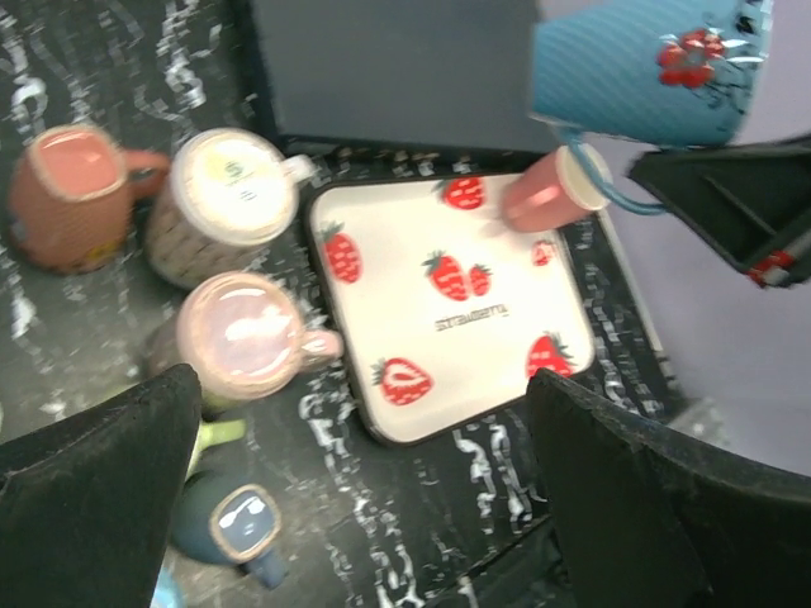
**Question:** If this photo were printed on thin paper and viewed from the printed side, on which side would the brown mug at column 76, row 190 be: right or left?
**Answer:** Left

**Question:** If you edit the photo so the brown mug at column 76, row 190 and the light blue mug at column 646, row 63 trade places, would the light blue mug at column 646, row 63 then be on the left or right of the brown mug at column 76, row 190?
**Answer:** Left

